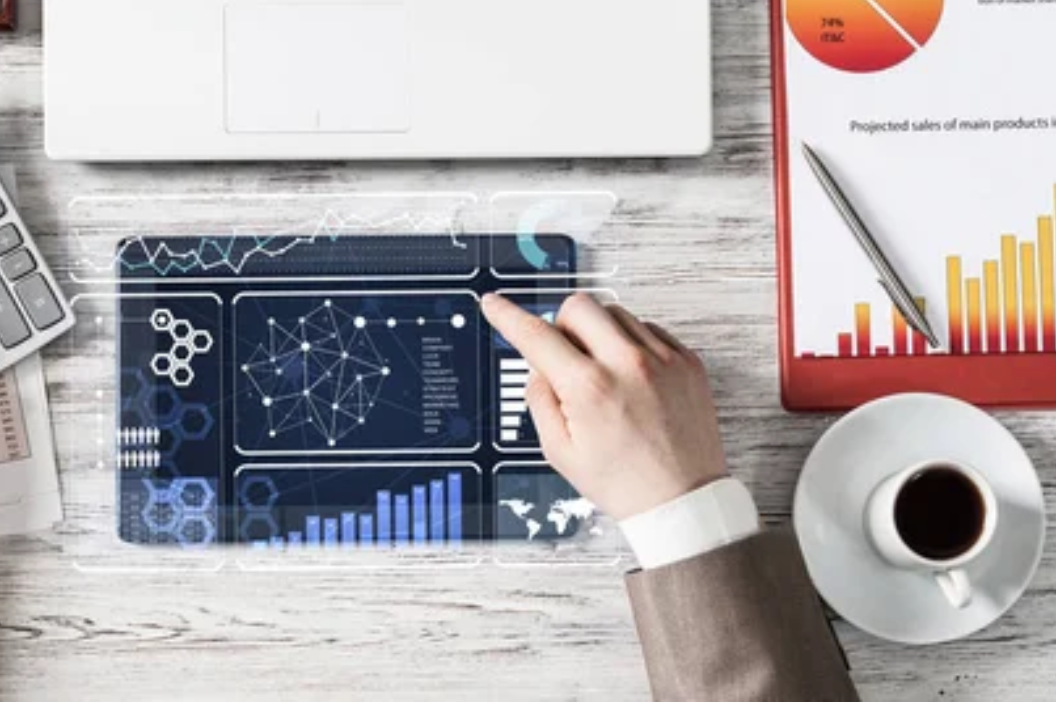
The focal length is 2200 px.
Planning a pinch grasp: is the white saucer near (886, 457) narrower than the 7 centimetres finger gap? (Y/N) N
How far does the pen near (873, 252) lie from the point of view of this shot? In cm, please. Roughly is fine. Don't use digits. one hundred twenty-three centimetres
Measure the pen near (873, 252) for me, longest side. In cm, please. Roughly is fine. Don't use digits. fourteen centimetres
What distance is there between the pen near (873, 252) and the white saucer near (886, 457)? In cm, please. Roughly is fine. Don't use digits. eleven centimetres
